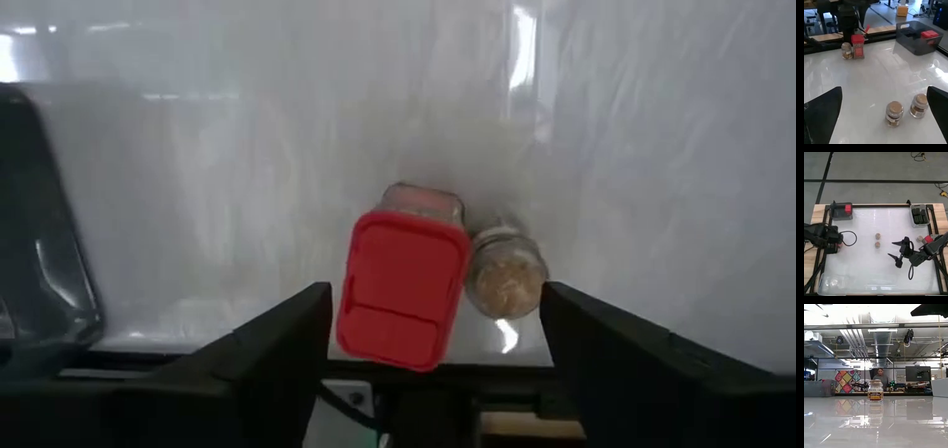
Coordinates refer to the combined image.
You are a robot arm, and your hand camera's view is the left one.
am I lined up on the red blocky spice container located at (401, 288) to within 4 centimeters yes
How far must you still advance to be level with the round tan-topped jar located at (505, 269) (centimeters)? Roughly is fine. 7 centimeters or so.
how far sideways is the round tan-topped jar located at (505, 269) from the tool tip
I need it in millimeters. It comes to 36 millimeters to the right.
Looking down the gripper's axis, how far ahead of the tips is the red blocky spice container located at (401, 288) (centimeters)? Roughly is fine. Approximately 3 centimeters.
